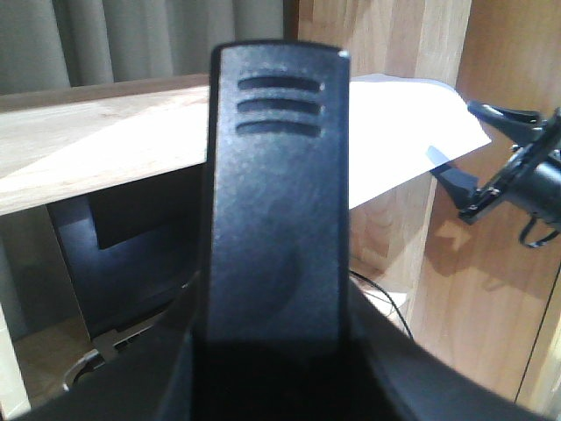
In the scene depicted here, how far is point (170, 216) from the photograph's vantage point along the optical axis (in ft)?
2.176

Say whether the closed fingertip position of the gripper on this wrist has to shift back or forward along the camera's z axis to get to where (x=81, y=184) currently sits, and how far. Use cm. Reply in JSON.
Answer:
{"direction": "forward", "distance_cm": 16.9}

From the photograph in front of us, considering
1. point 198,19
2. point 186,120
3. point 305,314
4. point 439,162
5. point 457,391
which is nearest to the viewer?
point 457,391

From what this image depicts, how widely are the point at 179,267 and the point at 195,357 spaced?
2.101ft

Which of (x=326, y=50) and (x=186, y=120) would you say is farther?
(x=186, y=120)

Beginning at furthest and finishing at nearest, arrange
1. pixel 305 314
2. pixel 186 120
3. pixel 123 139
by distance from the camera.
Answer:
1. pixel 186 120
2. pixel 123 139
3. pixel 305 314

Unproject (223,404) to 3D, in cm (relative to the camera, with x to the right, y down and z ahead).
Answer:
(-0.7, 3.0, 6.2)

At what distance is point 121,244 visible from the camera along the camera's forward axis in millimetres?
622

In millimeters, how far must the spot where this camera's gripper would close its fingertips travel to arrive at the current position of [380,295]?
661

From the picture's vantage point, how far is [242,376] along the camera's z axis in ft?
0.235

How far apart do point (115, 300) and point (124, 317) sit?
31 mm

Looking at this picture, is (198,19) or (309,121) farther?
(198,19)

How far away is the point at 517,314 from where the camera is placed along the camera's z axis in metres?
0.743

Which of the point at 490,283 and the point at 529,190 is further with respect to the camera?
the point at 490,283

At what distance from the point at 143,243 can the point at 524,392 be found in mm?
710

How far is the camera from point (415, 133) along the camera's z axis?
49.1 cm

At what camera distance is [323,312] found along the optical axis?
83mm

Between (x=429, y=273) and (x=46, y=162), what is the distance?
735mm

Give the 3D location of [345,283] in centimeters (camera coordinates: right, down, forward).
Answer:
(1.5, 1.8, 8.7)

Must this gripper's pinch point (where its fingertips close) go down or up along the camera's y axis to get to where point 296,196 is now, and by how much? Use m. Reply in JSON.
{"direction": "up", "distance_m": 0.030}

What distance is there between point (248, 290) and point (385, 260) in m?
0.725

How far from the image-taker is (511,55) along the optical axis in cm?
64.5

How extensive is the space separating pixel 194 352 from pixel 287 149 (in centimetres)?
4.2

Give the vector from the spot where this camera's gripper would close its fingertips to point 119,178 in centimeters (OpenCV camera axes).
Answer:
(-10.6, -4.0, 18.6)

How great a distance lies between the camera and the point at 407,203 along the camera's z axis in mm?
699

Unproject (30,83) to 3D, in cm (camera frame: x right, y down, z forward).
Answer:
(-31.5, -14.4, 57.7)

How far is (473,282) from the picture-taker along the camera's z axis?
78.7 centimetres
